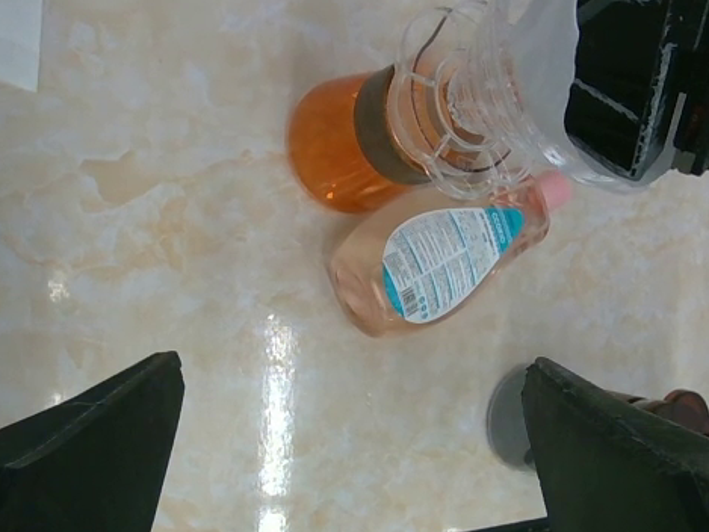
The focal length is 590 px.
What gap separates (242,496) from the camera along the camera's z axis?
0.372 m

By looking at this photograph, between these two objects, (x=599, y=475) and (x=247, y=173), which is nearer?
(x=599, y=475)

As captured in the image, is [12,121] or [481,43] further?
[12,121]

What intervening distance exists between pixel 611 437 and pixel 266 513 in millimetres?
329

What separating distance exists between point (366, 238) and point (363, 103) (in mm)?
91

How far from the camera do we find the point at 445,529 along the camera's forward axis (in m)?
0.450

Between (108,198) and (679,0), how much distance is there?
0.289 metres

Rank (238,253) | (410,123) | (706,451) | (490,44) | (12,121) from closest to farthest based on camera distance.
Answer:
(706,451) → (490,44) → (410,123) → (12,121) → (238,253)

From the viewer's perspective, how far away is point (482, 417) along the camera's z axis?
1.544 ft

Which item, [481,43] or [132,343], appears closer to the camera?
[481,43]

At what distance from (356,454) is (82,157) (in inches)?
10.28

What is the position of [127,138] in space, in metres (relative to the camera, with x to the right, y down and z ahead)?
(-0.132, -0.074, 0.343)

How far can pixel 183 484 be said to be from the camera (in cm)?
35.3

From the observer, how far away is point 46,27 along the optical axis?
323 millimetres

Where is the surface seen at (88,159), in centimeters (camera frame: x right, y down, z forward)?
(-15.0, -6.0, 33.2)

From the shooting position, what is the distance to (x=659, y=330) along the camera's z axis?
0.584 m

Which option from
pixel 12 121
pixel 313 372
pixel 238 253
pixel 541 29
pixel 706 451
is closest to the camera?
pixel 706 451

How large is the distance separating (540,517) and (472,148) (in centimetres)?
36.0

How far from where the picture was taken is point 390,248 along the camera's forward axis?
1.223 ft

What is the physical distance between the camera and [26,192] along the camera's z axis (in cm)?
31.7

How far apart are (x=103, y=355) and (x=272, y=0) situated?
24.7 cm

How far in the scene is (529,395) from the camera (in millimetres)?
143

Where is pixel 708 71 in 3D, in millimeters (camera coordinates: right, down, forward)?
(111, -61, 189)
